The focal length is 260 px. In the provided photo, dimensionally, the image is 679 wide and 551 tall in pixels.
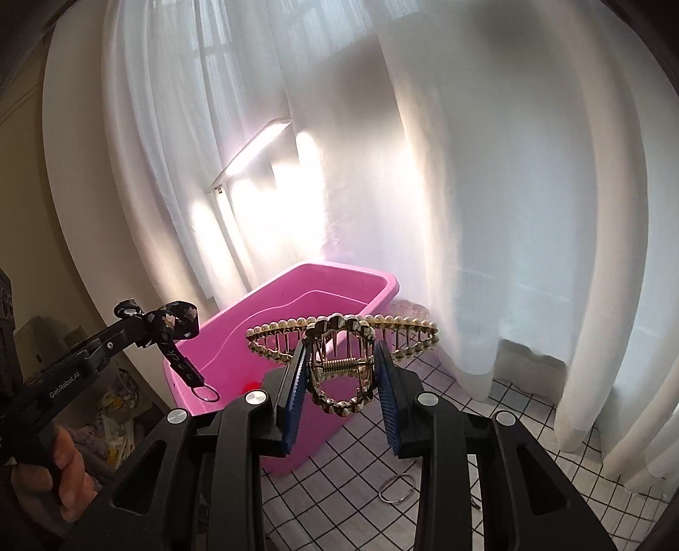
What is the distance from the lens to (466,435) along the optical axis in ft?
0.216

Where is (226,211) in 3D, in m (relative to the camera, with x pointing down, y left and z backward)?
(-0.196, 0.288, -0.590)

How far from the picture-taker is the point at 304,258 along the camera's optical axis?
0.663 meters

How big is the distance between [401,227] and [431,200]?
16.6 cm

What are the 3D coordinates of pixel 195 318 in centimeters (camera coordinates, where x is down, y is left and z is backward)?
(2.5, 12.4, -19.6)

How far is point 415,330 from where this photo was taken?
0.127 metres

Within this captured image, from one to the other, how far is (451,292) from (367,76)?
346mm

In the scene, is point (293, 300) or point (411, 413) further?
point (293, 300)

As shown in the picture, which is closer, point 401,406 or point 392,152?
point 401,406

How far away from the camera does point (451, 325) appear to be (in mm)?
336

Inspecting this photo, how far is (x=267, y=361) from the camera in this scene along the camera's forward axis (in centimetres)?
51.6

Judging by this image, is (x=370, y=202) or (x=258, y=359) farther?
(x=258, y=359)

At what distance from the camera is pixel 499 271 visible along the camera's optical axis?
280 millimetres

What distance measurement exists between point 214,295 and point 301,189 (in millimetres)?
345

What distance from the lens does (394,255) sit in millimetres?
479

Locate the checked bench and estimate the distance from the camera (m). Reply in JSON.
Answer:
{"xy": [352, 449], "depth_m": 0.353}

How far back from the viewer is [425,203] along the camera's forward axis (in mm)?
282

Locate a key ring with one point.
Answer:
(206,392)

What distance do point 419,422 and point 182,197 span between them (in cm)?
67.4
